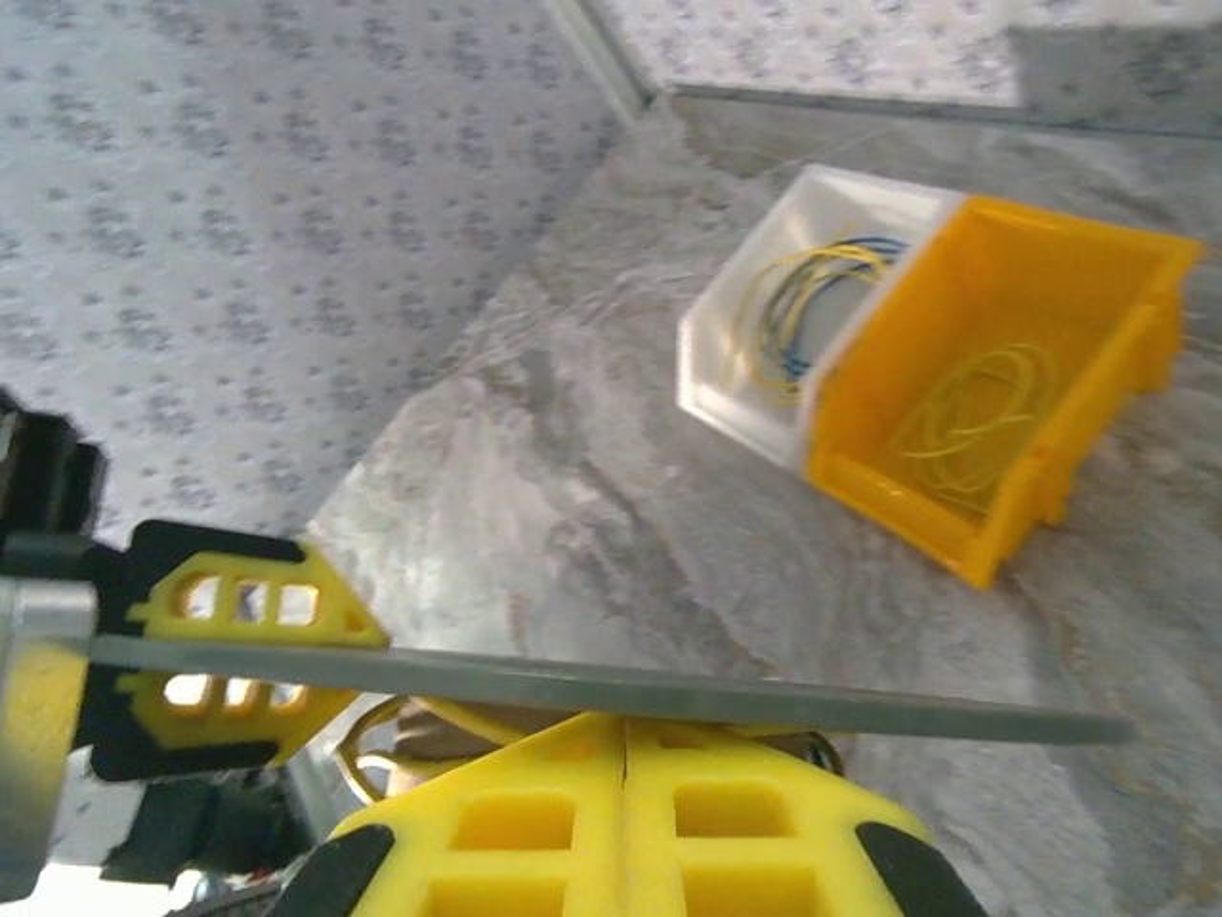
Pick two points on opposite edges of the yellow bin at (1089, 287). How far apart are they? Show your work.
True size ~ 18.3 cm
Edge pixels: (882, 522), (1115, 226)
Apparent size = sqrt((1115 - 882)**2 + (522 - 226)**2) = 377 px
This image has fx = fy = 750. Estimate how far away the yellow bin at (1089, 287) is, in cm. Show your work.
Depth = focal length * true size / apparent size = 750 * 18.3 / 377 = 36.4 cm
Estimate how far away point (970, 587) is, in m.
0.393
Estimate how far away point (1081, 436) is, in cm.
36.2
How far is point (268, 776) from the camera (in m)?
0.615
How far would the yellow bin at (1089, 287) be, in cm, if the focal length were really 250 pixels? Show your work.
Depth = focal length * true size / apparent size = 250 * 18.3 / 377 = 12.1 cm
